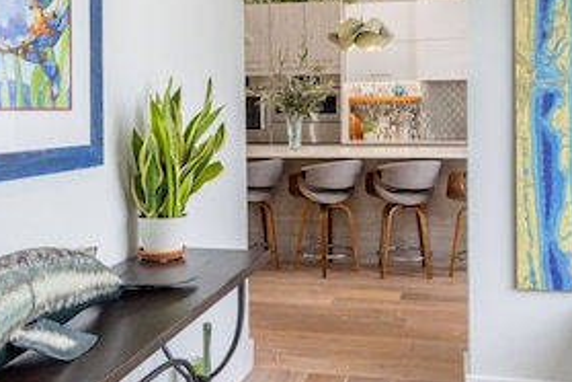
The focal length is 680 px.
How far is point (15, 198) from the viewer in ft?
5.51

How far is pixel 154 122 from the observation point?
2.07 metres

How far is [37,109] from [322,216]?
3678mm

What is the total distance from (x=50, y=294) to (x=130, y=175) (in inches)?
35.2

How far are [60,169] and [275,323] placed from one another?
2.54m

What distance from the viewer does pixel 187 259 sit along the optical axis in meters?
2.15

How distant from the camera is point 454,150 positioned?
17.9ft

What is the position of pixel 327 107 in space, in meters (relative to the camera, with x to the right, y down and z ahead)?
(0.41, -0.83, 6.71)

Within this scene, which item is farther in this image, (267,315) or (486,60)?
(267,315)

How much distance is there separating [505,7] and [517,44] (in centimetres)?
17

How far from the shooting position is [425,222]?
5.22m

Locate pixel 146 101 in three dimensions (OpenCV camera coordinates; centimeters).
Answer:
(-48, -31, 233)

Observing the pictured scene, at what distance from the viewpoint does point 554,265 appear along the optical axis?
9.28ft

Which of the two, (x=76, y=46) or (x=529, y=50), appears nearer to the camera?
(x=76, y=46)

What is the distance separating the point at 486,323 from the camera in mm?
2957

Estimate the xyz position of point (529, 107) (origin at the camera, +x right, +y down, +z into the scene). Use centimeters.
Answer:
(101, -35, 277)

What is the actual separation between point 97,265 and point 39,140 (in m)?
0.39

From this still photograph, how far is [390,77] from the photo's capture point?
257 inches

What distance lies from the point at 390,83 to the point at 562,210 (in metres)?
4.04

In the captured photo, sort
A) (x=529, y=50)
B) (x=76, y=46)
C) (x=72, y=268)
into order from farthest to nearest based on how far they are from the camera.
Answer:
(x=529, y=50) > (x=76, y=46) > (x=72, y=268)

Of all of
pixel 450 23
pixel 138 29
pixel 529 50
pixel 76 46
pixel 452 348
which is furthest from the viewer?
pixel 450 23

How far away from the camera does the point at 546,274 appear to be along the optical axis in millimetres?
2839

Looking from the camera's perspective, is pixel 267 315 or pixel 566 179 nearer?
pixel 566 179
